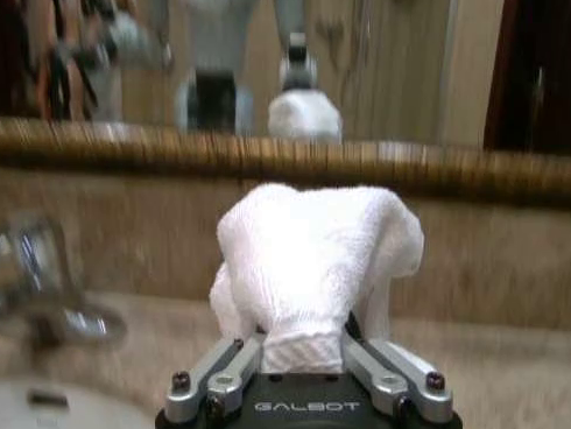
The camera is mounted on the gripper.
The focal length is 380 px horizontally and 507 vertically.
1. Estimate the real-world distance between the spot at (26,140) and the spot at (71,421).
approx. 9.1 in
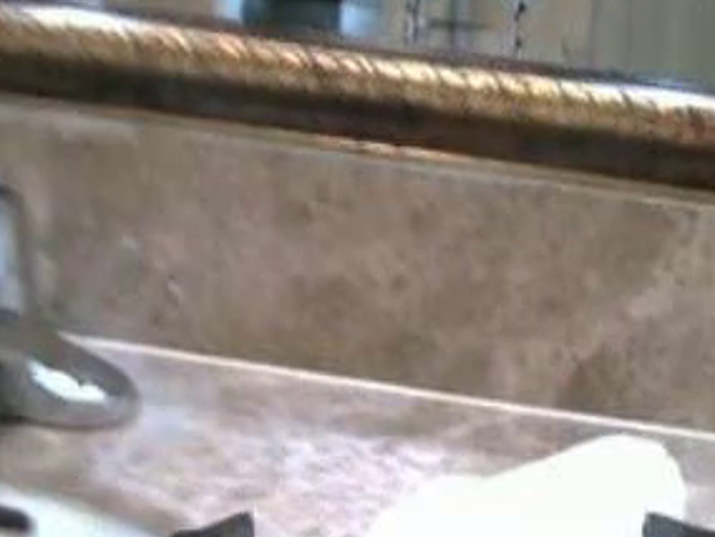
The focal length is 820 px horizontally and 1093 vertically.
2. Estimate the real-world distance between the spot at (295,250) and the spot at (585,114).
approx. 7.0 in
